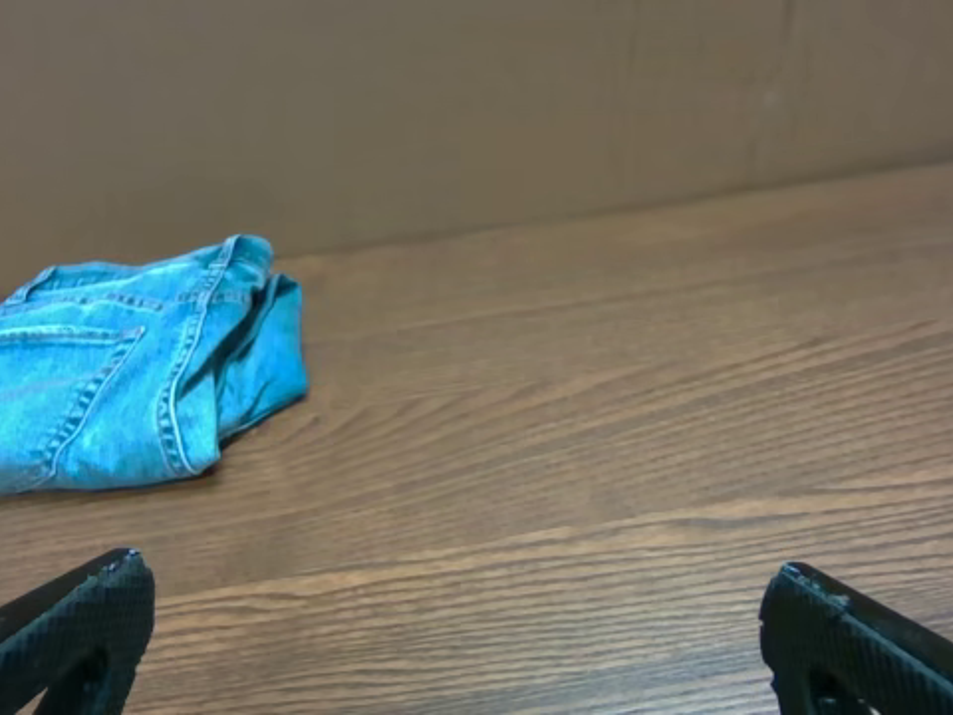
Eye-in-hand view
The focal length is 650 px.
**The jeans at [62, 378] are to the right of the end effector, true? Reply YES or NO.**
NO

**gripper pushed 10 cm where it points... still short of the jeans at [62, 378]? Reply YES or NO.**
YES

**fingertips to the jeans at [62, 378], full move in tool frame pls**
left by 24.0 cm, then down by 10.7 cm, then forward by 26.8 cm

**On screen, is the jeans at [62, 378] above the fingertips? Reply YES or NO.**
YES

